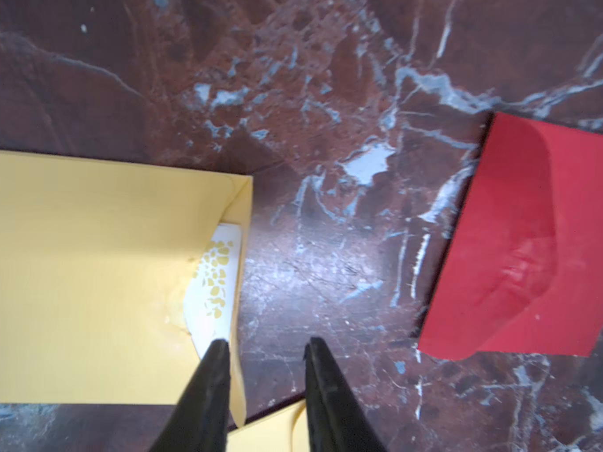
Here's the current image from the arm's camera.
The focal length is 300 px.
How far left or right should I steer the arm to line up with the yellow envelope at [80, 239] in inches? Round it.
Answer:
3 inches left.
